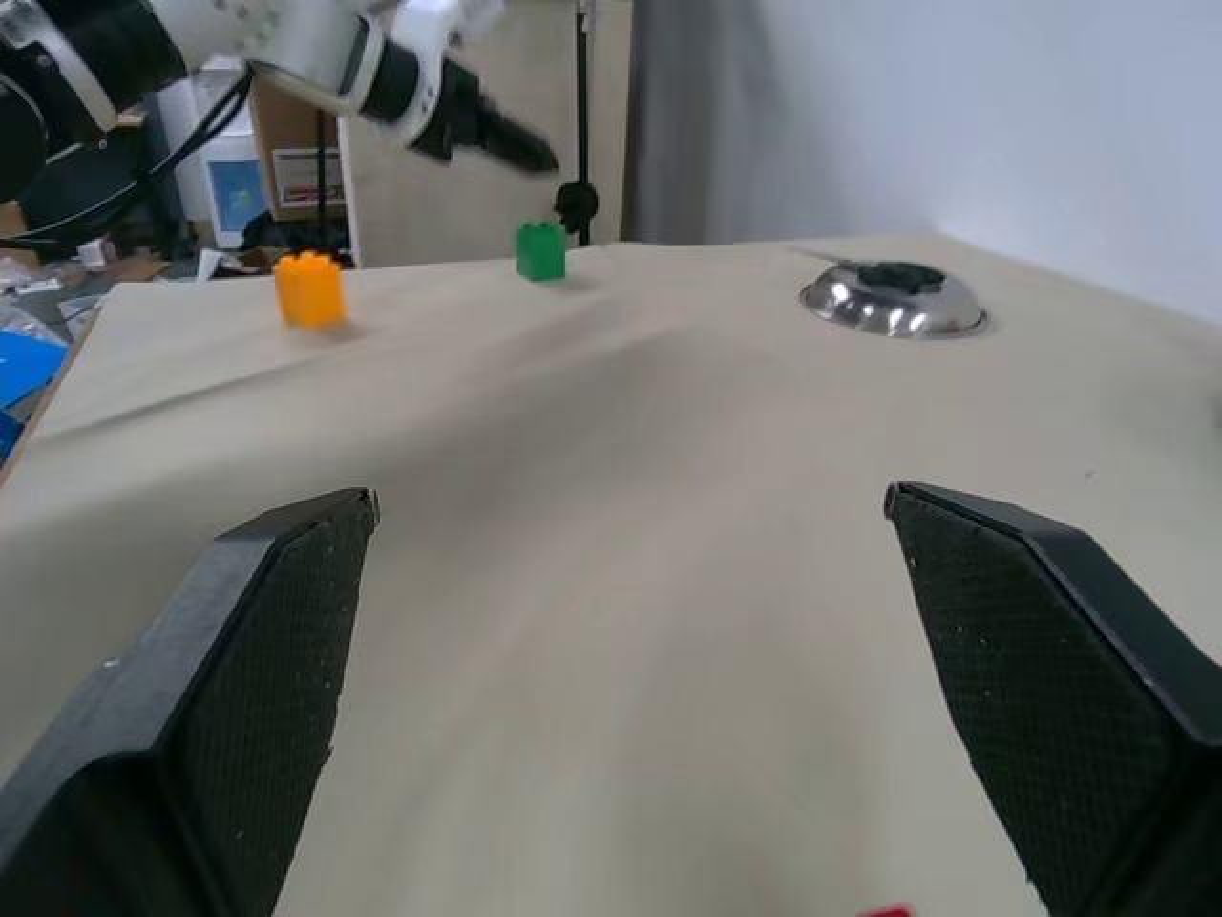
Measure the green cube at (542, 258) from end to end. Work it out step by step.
Actual span ~ 4.6 cm
Opposite edges: (542, 222), (542, 279)
Span in the image = 279 - 222 = 57 px
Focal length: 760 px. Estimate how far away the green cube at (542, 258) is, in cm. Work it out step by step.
Distance = focal length * actual span / span in the image = 760 * 4.6 / 57 = 61.3 cm
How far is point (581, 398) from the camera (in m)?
0.433
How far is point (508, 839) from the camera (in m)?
0.195
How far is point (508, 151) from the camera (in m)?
0.529
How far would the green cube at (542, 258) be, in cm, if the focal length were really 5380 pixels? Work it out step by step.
Distance = focal length * actual span / span in the image = 5380 * 4.6 / 57 = 434.2 cm
